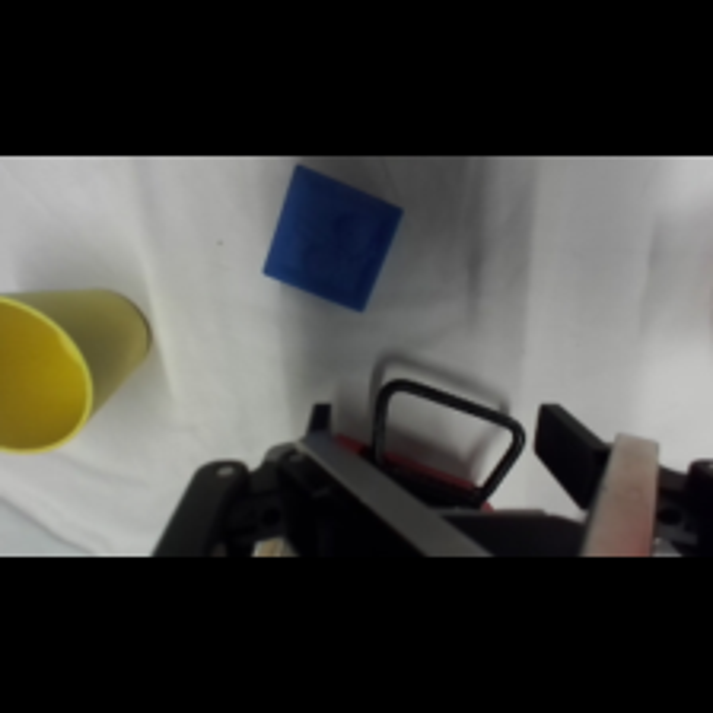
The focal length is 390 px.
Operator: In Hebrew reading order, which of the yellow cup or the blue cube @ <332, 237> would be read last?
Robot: the yellow cup
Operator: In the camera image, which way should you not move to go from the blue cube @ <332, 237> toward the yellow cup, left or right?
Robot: right
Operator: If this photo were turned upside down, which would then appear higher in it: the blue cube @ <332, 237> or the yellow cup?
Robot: the yellow cup
